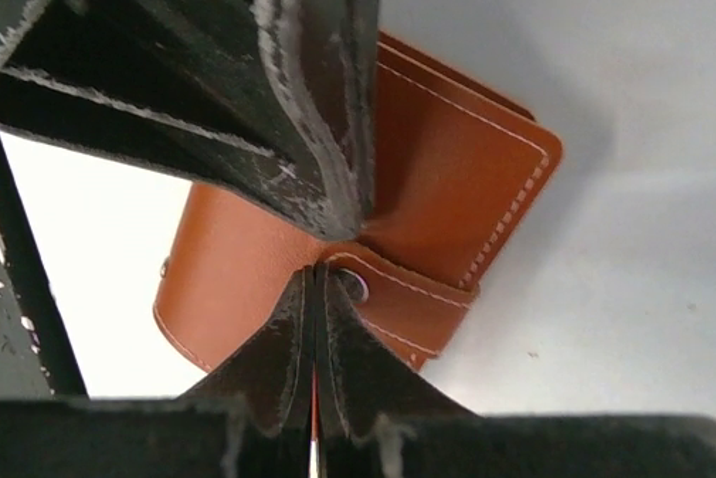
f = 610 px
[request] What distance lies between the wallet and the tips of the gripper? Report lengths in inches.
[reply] 2 inches
